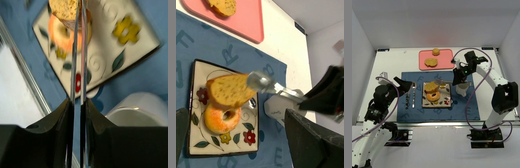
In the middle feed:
Prompt: In this image, how far are the gripper's fingertips from the toast slice at pixel (229, 90), in cm? No need to be exact. Return JSON.
Response: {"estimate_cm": 23}

Prompt: By how much should the gripper move forward to bring its tips level with the blue placemat at pixel (183, 43), in cm? No need to be exact. Return JSON.
Response: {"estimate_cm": 26}

Prompt: How far is the bagel at pixel (219, 121) from where the picture was taken, in cm? No need to be exact. Return JSON.
Response: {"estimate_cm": 37}

Prompt: Give the along-axis distance from the fingertip plane to the square floral plate at pixel (197, 117). (in cm) No need to be exact. Return JSON.
Response: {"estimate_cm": 11}

